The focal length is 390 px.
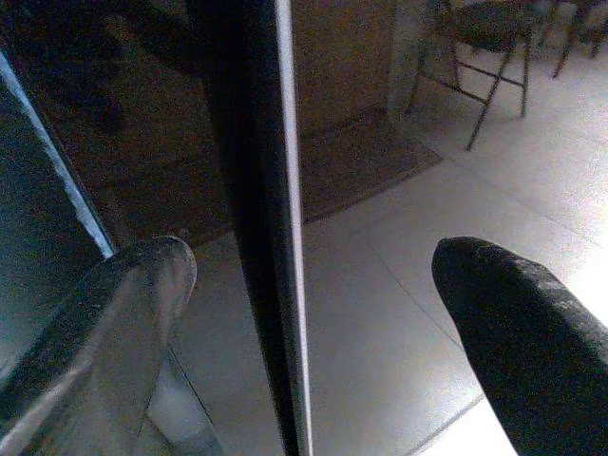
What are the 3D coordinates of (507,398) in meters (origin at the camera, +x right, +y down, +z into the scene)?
(0.039, 0.033, 0.073)

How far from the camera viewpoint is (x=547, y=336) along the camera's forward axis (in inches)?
2.49

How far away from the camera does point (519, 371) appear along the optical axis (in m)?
0.069

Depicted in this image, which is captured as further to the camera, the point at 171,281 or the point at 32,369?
the point at 171,281

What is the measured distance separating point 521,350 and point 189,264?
0.079 metres

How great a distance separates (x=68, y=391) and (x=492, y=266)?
0.078 meters

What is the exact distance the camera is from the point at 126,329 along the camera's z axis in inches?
2.65

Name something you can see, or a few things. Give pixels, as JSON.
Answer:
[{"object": "black fridge door", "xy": [256, 189]}]

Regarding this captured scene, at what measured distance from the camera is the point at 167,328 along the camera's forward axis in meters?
0.088

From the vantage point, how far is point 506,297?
7.4cm

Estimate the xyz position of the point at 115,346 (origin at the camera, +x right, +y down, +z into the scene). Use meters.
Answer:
(-0.031, 0.020, 0.063)

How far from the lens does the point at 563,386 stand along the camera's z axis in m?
0.060

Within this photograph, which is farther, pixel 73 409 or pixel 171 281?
pixel 171 281

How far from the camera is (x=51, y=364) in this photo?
0.055m

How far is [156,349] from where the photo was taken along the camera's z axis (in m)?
0.081
